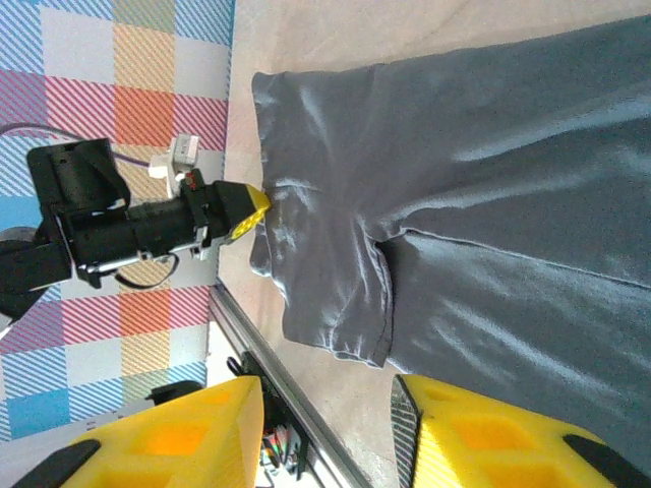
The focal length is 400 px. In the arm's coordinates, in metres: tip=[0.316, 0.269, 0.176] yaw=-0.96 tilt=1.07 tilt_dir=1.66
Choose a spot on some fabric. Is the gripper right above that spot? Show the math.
Fabric: pixel (455, 233)
Where the gripper would land: (630, 317)
Gap right in the image ≈ -0.092 m
Gap up in the image ≈ 0.041 m
Image right, in the arm's axes = (cos(yaw), sin(yaw)) = (cos(-0.96), sin(-0.96)) = (0.574, -0.819)
Image up, in the arm's axes = (-sin(yaw), cos(yaw)) = (0.819, 0.574)
Move = gap right × image right + gap up × image up = -0.092 × (0.574, -0.819) + 0.041 × (0.819, 0.574) = (-0.019, 0.099) m
New position = tip + move = (0.316, 0.269) + (-0.019, 0.099) = (0.297, 0.368) m
Distance to move = √((-0.019)² + 0.099²) = 0.101 m
Lined up (within 0.02 m)? 0.101 ≥ 0.02, so no
